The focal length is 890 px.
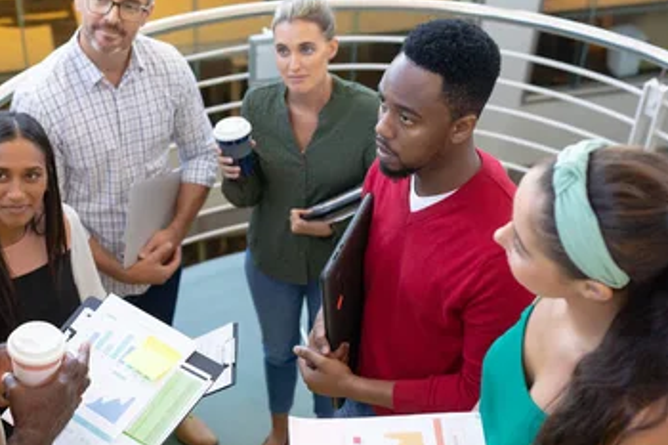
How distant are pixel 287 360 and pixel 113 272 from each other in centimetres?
72

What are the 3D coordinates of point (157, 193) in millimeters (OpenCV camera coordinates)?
(-542, -88, 2687)

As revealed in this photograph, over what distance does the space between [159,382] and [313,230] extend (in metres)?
0.78

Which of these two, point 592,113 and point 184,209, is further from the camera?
point 592,113

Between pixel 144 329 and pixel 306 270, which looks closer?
pixel 144 329

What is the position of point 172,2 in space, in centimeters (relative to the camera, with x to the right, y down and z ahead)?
(-140, -190, 767)

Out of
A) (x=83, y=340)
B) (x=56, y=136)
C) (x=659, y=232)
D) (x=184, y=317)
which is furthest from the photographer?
(x=184, y=317)

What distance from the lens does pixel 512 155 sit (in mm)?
8008

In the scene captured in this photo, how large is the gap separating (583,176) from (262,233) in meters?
1.50

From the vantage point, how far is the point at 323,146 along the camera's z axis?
2.61 metres

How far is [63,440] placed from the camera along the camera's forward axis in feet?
5.98

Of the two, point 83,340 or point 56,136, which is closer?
point 83,340

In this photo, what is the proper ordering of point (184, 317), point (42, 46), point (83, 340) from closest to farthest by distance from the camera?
point (83, 340) < point (184, 317) < point (42, 46)

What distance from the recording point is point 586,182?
1.41 metres

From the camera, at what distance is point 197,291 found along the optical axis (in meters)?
4.05

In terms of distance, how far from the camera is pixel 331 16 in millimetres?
2614

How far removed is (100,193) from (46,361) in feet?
3.62

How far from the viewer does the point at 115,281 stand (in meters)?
2.74

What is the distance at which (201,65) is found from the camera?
8417mm

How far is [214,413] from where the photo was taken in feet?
11.1

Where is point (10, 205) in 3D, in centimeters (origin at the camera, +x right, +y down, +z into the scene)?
(-79, -4, 211)

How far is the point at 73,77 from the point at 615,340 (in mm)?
1675

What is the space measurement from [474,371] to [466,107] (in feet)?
1.91
